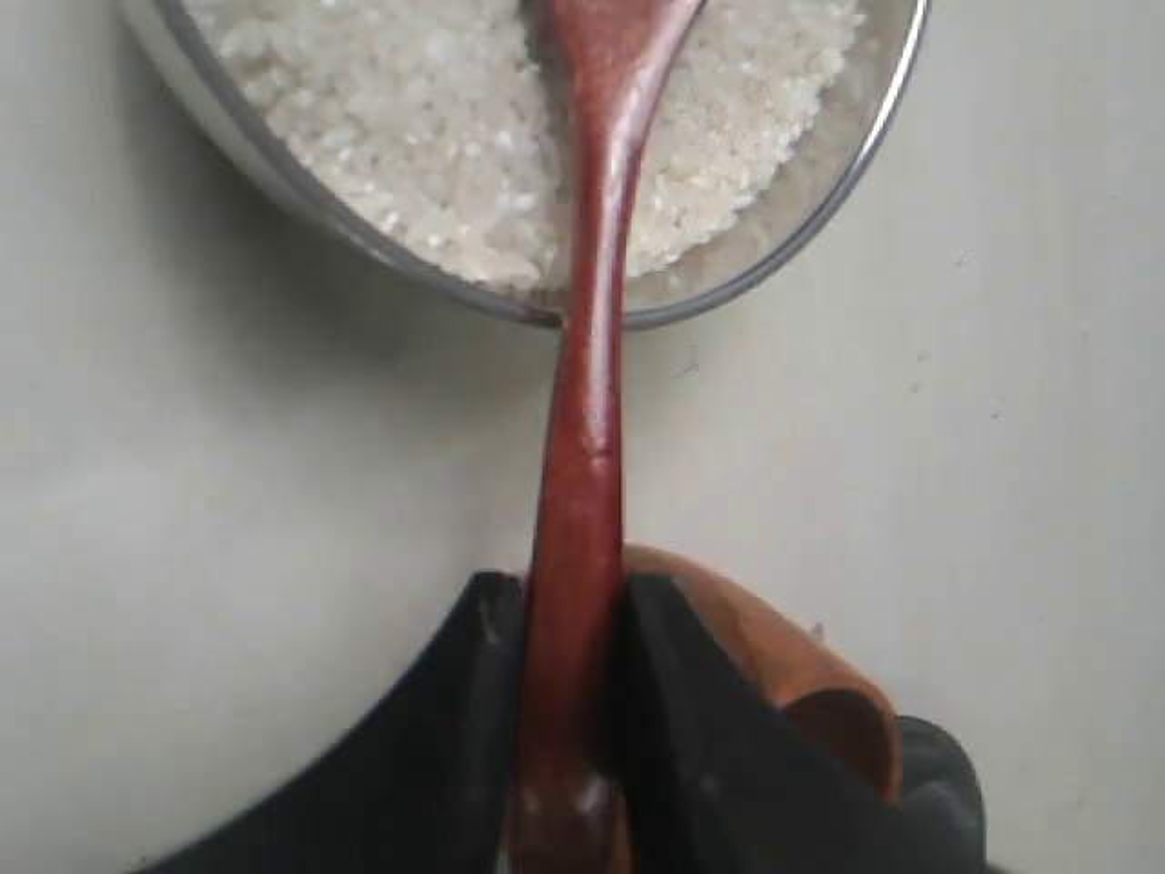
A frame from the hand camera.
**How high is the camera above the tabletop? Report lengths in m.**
It's 0.167 metres up.

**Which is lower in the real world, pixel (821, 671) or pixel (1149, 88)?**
It's pixel (1149, 88).

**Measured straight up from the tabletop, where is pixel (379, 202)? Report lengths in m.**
Its height is 0.053 metres.

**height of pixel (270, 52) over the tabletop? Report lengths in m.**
Its height is 0.054 metres.

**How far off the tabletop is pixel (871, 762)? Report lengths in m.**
Its height is 0.074 metres.

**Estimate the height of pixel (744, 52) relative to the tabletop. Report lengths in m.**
Its height is 0.050 metres.

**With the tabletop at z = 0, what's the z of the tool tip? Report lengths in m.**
I'd estimate 0.079 metres.

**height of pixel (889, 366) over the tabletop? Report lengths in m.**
It's 0.000 metres up.

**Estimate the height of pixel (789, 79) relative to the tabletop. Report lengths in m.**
It's 0.051 metres up.

